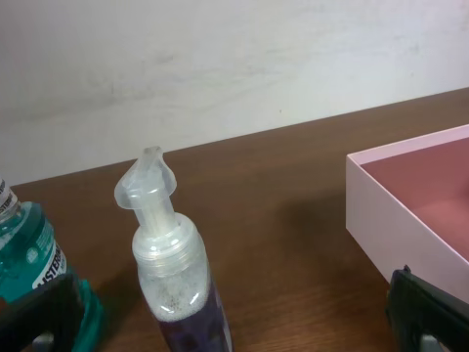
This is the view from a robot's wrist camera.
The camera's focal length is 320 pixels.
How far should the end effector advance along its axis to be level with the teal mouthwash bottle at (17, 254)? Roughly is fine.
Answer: It's 10 centimeters.
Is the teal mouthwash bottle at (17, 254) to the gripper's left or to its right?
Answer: Pretty sure it's left.
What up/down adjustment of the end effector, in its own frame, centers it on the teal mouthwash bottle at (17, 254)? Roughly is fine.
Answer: Go 7 centimeters down.
